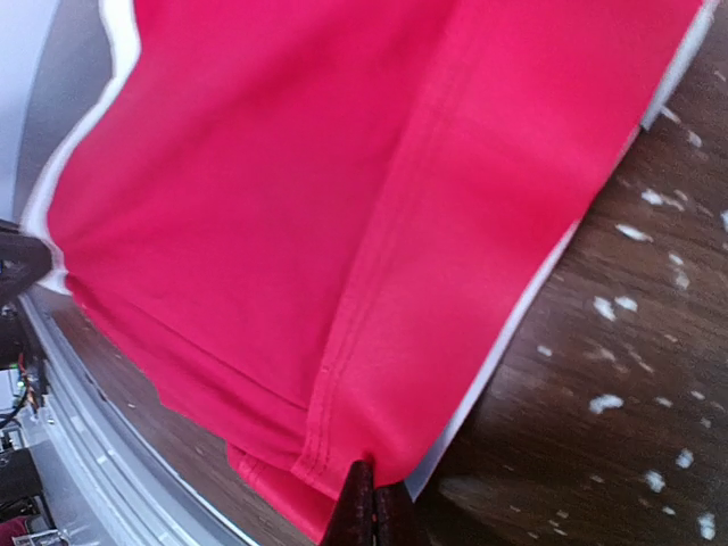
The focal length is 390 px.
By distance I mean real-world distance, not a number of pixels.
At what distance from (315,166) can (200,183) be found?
4.8cm

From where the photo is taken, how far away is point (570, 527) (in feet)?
0.229

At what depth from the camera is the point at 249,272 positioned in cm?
11.0

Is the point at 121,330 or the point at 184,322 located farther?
the point at 121,330

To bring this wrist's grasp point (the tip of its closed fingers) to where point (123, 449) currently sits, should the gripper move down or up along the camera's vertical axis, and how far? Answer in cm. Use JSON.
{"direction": "down", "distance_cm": 6.0}

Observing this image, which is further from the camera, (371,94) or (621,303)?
(371,94)

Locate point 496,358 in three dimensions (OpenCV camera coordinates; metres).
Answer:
(0.028, 0.019, 0.079)

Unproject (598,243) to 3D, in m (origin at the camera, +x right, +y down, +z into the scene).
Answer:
(0.046, -0.005, 0.068)

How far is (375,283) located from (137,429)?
16.8cm

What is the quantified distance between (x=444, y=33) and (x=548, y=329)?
0.226 feet

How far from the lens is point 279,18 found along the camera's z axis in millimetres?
96

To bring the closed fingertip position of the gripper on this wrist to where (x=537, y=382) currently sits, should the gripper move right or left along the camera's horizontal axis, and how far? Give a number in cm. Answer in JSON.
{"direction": "right", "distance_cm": 3.4}

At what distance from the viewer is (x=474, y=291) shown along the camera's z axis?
0.262 feet

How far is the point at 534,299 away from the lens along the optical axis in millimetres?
75

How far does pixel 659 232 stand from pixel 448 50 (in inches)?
2.33

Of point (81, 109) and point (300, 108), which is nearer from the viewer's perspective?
point (300, 108)

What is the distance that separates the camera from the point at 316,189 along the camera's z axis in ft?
0.318

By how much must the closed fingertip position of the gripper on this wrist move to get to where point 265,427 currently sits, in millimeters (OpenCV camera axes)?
(-34, -6, 18)

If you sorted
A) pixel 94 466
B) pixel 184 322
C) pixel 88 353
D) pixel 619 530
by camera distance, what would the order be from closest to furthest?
pixel 619 530 < pixel 184 322 < pixel 88 353 < pixel 94 466

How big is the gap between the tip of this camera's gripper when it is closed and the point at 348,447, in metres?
0.011

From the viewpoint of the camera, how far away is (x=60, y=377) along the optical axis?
247 mm

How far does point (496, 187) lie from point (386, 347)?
1.72 inches

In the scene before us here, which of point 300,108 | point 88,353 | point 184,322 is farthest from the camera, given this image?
point 88,353

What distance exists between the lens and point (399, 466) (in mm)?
88

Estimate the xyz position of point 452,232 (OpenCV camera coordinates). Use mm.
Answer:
(18, -8, 80)

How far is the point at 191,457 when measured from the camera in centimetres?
14.1

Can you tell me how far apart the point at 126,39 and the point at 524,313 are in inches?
9.45
